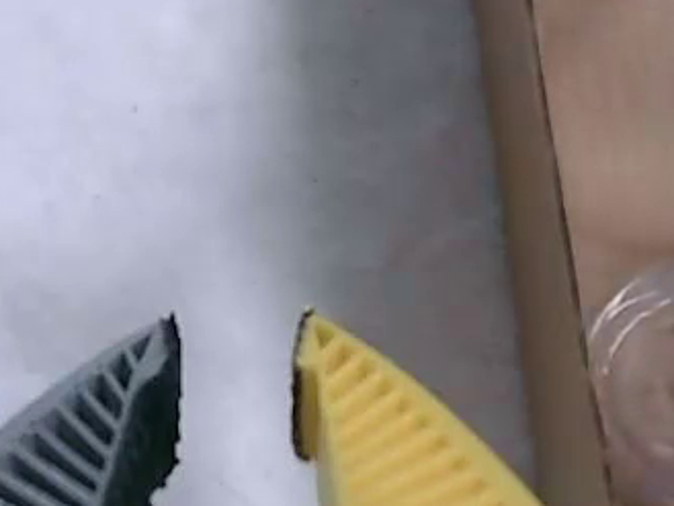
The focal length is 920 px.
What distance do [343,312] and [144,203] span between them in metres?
0.039

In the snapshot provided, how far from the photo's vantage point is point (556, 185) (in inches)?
4.20

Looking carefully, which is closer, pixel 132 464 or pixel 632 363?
pixel 132 464

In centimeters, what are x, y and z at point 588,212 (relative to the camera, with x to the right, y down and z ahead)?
(4.1, -0.7, 15.7)

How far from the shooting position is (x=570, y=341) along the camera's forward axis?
4.38 inches

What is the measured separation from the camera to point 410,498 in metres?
0.098

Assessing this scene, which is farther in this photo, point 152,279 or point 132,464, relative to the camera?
point 152,279

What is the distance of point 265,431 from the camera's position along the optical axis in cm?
15.4

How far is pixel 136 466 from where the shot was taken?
104 millimetres

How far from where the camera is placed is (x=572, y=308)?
107 mm

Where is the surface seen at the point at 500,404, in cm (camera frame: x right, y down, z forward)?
(2.6, 2.4, 15.3)

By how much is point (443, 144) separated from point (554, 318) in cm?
4.6

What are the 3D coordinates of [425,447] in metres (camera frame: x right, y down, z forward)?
(0.010, 0.022, 0.106)

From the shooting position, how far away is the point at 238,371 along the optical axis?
0.155 m

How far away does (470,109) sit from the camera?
0.518 feet

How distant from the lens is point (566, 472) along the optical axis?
0.417 feet

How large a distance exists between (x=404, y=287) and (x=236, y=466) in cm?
4.1

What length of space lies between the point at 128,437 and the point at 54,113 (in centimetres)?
7.8

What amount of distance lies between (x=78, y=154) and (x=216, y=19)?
34 millimetres

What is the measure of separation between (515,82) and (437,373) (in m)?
0.050

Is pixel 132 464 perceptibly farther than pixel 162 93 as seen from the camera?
No
